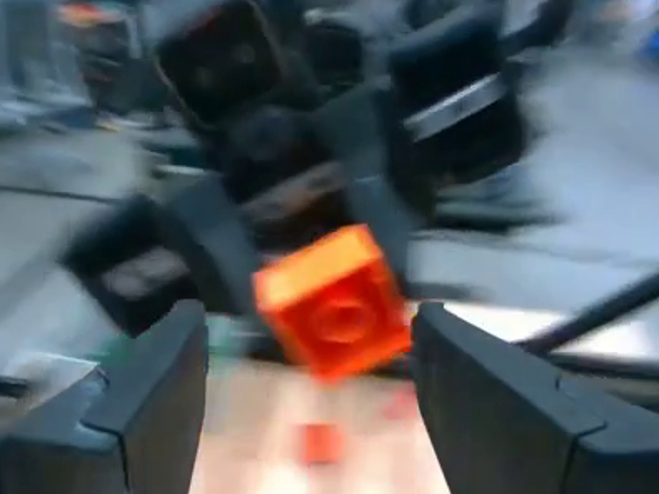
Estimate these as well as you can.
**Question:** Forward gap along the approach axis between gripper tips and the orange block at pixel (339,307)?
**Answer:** 2.5 cm

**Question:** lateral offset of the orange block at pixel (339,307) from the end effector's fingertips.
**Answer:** 0.9 cm to the right

